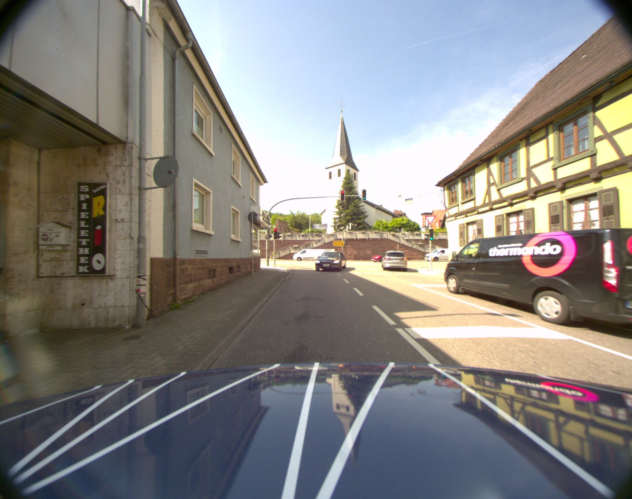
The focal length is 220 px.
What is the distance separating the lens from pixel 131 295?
398 cm

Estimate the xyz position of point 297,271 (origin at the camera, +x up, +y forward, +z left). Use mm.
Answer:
(-1476, 16598, 1496)

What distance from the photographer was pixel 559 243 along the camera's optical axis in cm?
450

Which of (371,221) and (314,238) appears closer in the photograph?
(314,238)

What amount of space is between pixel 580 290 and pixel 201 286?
862 centimetres

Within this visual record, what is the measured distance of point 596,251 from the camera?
3.94 meters

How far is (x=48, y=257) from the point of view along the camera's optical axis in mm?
3132

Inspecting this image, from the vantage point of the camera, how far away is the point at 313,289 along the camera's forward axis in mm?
9240

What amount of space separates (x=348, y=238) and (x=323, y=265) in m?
24.5

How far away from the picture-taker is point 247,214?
11.5 m

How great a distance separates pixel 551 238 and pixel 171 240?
42.5ft

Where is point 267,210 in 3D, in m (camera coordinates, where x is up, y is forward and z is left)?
(3.55, 19.03, 4.25)

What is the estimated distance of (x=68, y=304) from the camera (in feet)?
10.9

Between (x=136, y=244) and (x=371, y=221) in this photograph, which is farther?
(x=371, y=221)

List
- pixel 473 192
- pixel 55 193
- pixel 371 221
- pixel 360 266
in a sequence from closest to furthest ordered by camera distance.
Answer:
pixel 55 193
pixel 473 192
pixel 360 266
pixel 371 221

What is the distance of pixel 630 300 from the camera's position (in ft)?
11.1

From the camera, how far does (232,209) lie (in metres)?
9.65

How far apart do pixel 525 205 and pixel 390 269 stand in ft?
26.4

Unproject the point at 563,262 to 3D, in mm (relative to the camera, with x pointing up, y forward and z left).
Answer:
(-202, 4416, -4891)

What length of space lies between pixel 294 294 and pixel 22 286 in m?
6.19

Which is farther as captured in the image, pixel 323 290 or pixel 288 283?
pixel 288 283

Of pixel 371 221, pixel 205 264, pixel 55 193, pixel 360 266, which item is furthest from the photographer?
pixel 371 221

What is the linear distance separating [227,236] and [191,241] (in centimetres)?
292
